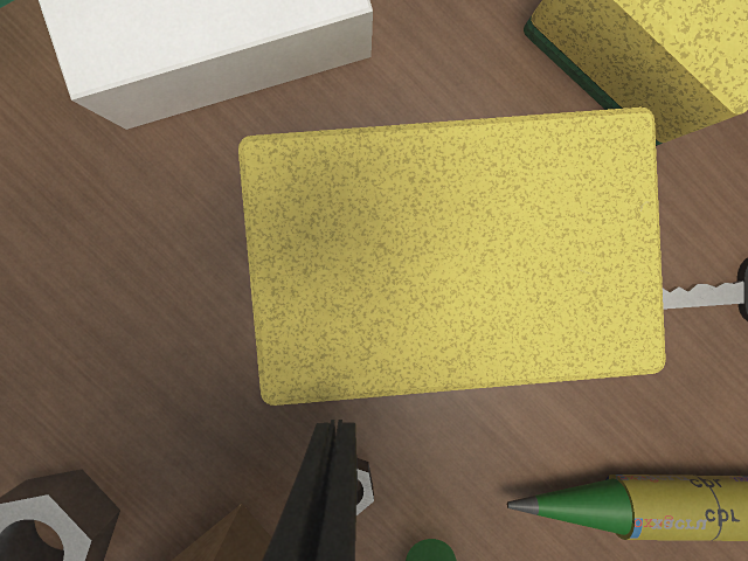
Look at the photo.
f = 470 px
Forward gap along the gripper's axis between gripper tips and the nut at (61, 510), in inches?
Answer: Roughly 1.2 inches
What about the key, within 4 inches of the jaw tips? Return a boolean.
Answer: False
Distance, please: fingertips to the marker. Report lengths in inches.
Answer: Roughly 4.2 inches
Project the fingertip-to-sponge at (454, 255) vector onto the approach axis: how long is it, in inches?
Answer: Roughly 1.3 inches
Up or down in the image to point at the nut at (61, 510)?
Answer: Down
